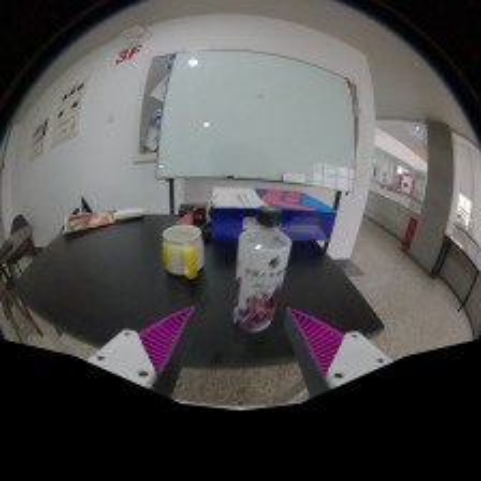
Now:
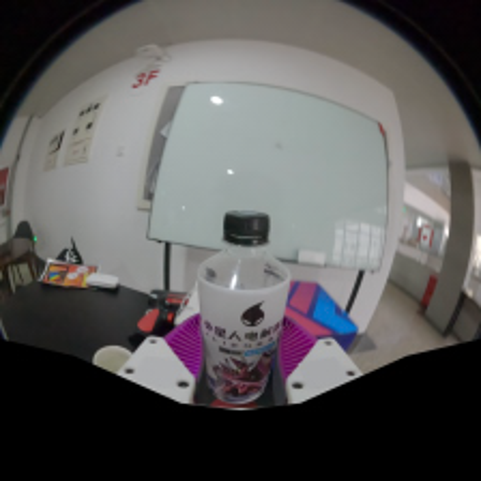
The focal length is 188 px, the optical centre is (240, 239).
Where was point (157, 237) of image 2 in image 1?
[166, 175]
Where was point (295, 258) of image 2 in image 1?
[281, 179]
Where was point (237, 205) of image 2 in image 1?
[231, 142]
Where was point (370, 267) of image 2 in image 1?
[345, 190]
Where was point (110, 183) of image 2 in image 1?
[104, 147]
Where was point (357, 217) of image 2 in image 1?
[328, 149]
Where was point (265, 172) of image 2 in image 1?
[251, 116]
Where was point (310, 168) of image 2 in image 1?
[287, 112]
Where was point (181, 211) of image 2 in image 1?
[184, 152]
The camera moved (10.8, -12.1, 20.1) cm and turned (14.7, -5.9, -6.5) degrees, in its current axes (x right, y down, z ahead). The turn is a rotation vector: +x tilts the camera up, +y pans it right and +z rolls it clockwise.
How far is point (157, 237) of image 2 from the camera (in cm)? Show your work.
Same point in image 1: (166, 175)
Lens distortion: too large to triangulate
Estimated depth ≈ 82.2 cm
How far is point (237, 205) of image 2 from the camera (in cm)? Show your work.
Same point in image 1: (231, 142)
Lens distortion: too large to triangulate
Estimated depth ≈ 80.1 cm
